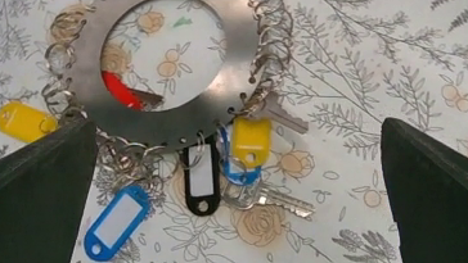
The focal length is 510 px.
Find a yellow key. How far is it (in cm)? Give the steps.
Location: (25, 123)
Endpoints: (19, 138), (33, 108)
Apparent size = sqrt((33 - 19)^2 + (138 - 108)^2) = 33 px
True size: about 2.2 cm
Distance = focal length * true size / apparent size = 510 * 2.2 / 33 = 34.0 cm
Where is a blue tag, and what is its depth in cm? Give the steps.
Location: (127, 208)
Endpoints: (90, 256), (143, 189)
Apparent size = sqrt((143 - 90)^2 + (256 - 189)^2) = 85 px
True size: about 4.9 cm
Distance = focal length * true size / apparent size = 510 * 4.9 / 85 = 29.4 cm
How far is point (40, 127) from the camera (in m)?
0.326
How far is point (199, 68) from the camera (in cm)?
33.0
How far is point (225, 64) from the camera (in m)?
0.318
